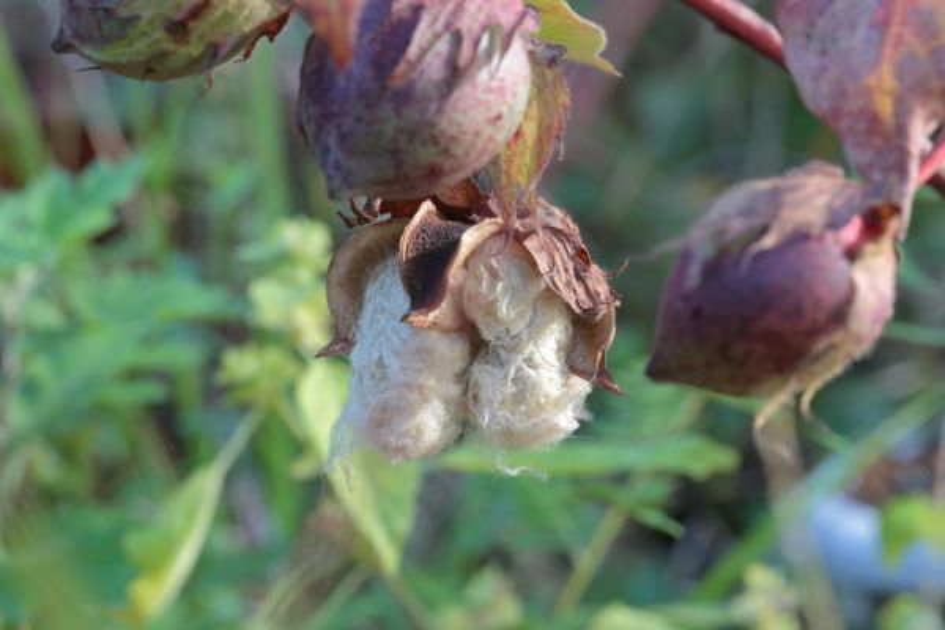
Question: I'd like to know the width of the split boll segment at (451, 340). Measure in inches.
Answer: 1.6 inches

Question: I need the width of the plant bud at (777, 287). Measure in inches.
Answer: 1.1 inches

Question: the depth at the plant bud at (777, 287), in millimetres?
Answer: 302 millimetres

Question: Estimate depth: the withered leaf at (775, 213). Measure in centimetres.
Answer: 31.1 centimetres

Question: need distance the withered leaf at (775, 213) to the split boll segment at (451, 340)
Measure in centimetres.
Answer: 5.0 centimetres

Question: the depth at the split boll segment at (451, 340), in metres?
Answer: 0.328 metres

